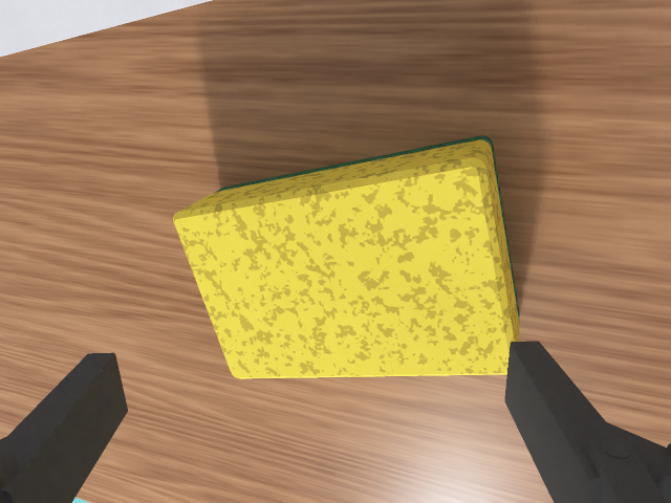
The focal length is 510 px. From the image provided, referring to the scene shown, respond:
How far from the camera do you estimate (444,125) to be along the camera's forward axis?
167 mm

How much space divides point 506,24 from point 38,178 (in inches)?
8.38

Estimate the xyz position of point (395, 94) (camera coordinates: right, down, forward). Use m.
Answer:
(0.020, -0.052, 0.169)

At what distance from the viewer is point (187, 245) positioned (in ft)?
0.588

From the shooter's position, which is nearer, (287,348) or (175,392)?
(287,348)

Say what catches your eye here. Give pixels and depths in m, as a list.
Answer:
- sponge (361, 267): 0.159 m

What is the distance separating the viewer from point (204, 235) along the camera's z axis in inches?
6.87

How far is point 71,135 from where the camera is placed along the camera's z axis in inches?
8.71

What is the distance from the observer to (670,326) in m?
0.169

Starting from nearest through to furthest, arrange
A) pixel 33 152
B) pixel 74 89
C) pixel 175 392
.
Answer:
1. pixel 74 89
2. pixel 33 152
3. pixel 175 392

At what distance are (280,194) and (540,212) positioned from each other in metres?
0.086

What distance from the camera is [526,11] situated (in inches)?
5.79

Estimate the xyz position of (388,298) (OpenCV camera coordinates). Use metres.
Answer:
(0.017, 0.015, 0.160)

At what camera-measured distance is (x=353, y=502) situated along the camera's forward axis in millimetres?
254

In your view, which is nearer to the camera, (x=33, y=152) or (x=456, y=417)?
(x=456, y=417)

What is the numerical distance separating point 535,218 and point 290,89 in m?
0.096

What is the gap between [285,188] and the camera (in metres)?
0.166

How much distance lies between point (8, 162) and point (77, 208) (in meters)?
0.040
